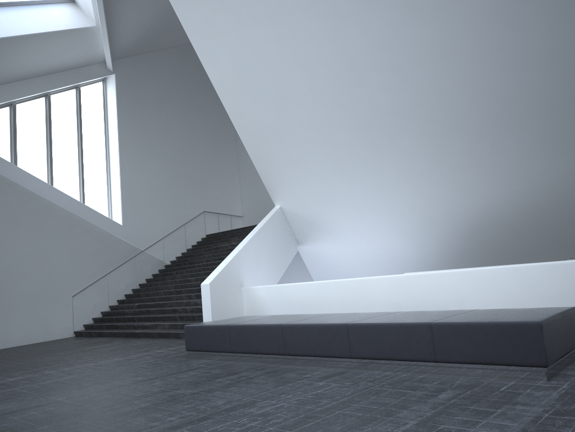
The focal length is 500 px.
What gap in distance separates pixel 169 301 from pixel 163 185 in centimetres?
671

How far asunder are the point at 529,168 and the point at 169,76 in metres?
16.6

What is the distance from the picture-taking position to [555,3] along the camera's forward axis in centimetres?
744

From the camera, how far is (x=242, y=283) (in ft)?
43.6

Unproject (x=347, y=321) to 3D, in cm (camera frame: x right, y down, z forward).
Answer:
(80, 139, 659)

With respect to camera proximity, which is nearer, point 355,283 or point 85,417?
point 85,417

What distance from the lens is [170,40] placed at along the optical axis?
71.5 ft

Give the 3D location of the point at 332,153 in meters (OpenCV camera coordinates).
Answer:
(1.19, -1.66, 13.23)

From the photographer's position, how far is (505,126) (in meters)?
9.66

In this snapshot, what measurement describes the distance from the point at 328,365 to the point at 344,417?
2.37 m

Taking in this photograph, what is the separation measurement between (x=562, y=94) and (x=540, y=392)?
19.8 ft

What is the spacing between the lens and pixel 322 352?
21.6ft

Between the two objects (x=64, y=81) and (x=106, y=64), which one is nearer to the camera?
(x=64, y=81)

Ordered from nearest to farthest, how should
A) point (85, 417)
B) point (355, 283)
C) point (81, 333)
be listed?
point (85, 417), point (355, 283), point (81, 333)

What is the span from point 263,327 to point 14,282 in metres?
10.3

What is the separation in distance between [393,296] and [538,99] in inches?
179

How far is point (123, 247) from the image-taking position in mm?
18299

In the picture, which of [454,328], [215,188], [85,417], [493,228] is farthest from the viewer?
[215,188]

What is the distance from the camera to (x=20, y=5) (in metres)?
14.2

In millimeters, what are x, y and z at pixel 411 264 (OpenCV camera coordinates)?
(3902, 1506, 15622)

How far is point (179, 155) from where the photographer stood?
22032 mm

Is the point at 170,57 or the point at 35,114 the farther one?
the point at 170,57

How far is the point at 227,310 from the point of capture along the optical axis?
12.2 meters
